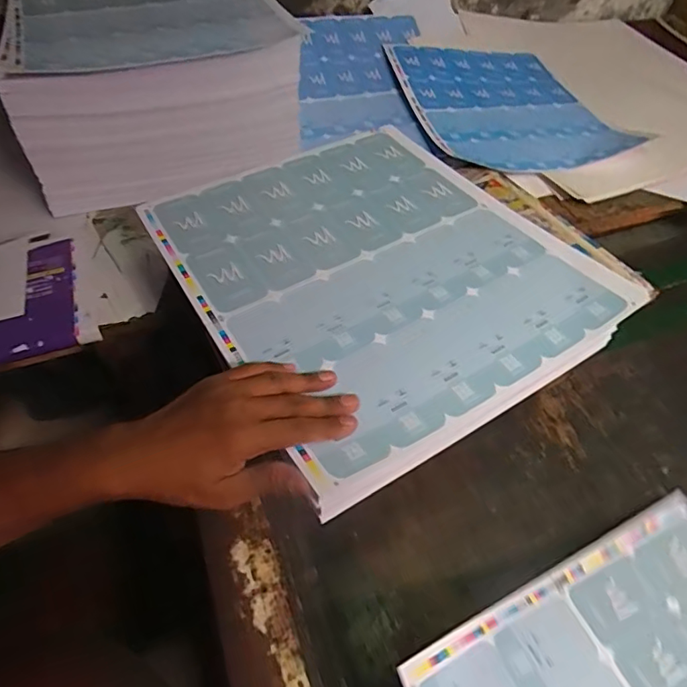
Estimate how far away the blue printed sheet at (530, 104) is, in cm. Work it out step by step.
Edge pixels: (417, 119), (648, 136)
Real span ≈ 41.9 cm
Apparent span = √((648 − 417)² + (136 − 119)²) = 232 px
Focal length ≈ 530 px
Distance = focal length × real span / apparent span = 530 × 41.9 / 232 = 95.7 cm
